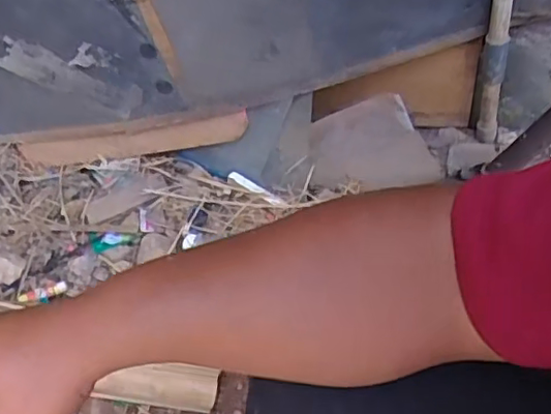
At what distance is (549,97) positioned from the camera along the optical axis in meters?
1.084

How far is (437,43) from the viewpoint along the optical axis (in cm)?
99.8

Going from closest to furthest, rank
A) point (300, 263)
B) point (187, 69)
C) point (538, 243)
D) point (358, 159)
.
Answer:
point (538, 243) → point (300, 263) → point (187, 69) → point (358, 159)

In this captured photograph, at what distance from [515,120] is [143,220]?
68.0cm

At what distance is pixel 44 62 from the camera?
3.285 ft

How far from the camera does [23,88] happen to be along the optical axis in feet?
3.508

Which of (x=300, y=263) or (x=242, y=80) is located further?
(x=242, y=80)

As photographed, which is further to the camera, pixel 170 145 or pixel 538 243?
pixel 170 145

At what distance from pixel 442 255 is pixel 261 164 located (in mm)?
746

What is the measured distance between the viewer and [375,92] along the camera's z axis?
1.022 metres

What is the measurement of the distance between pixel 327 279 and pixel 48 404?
17.7 cm

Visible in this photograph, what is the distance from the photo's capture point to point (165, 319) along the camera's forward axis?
372 mm

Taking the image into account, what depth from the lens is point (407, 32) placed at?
965mm

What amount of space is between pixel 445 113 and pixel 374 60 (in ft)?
0.731

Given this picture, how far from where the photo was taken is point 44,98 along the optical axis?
1066 mm

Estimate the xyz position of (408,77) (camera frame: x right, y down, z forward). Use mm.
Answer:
(221, -215, 1031)

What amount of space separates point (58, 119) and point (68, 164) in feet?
0.306

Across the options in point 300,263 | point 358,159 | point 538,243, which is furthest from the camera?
point 358,159

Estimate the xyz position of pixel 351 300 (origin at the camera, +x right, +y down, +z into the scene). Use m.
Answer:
(0.045, 0.054, 0.363)

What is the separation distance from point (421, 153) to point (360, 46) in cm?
22.4

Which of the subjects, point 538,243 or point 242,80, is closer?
point 538,243

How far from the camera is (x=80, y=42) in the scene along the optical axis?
964 millimetres

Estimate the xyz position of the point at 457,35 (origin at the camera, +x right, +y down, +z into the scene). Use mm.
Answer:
(294, -276, 1000)
